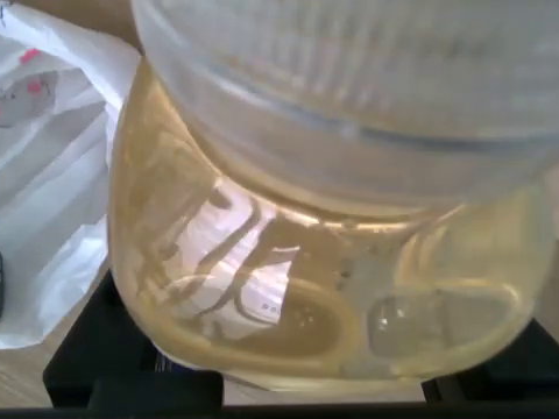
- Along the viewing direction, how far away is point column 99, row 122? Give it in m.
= 0.360
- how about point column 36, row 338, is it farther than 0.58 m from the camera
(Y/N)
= N
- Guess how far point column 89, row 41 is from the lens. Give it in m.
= 0.301
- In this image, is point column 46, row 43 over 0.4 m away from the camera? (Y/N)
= N
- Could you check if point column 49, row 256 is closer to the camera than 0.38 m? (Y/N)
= Y
